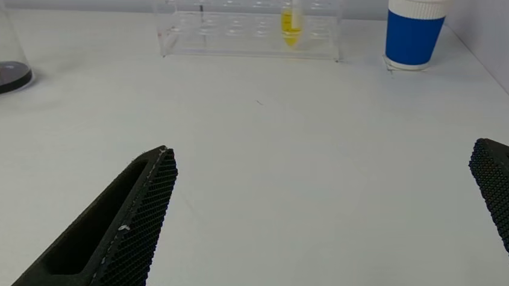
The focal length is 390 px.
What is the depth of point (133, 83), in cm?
45.3
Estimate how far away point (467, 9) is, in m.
0.580
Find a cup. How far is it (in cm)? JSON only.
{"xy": [417, 14], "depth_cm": 45.3}
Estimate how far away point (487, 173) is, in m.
0.115
